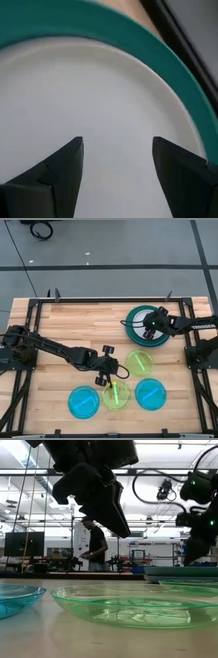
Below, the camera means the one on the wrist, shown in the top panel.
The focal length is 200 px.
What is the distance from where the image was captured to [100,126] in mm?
165

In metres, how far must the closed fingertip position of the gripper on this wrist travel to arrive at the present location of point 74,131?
0.056

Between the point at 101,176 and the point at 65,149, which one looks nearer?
the point at 65,149

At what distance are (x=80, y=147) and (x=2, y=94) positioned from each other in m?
0.082

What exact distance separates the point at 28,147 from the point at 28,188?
102 millimetres

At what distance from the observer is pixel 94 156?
156 mm

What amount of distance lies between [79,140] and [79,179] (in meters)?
0.019

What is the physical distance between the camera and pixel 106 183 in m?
0.154

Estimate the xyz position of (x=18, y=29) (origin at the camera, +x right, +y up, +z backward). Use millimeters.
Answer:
(-71, 61, -150)

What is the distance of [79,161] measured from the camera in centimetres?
9.3

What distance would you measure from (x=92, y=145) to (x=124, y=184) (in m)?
0.041

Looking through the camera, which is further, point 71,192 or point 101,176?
point 101,176

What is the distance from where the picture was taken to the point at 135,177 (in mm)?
165

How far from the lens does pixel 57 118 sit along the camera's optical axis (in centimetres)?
15.0

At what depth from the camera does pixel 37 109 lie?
14.5 cm

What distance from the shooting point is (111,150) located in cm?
16.3

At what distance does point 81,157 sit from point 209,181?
0.184 feet

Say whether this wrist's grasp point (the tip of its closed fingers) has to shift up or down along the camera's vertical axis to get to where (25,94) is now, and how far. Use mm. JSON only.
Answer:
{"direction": "up", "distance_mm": 30}

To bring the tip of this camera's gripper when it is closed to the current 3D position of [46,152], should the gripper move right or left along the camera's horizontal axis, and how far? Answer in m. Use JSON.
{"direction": "left", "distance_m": 0.052}

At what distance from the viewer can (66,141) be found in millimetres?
150

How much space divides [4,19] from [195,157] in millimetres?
152

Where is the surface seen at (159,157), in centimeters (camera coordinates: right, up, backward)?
(2.5, -2.4, -9.8)

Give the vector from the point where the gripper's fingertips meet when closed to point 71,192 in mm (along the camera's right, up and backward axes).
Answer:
(-22, -15, 30)

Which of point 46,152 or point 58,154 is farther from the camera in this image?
point 46,152

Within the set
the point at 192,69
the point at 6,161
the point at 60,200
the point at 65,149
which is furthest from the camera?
the point at 192,69

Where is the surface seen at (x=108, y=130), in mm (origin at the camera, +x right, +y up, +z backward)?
(-1, -18, -167)

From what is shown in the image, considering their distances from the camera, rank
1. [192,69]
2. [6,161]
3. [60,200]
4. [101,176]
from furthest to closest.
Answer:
[192,69]
[101,176]
[6,161]
[60,200]
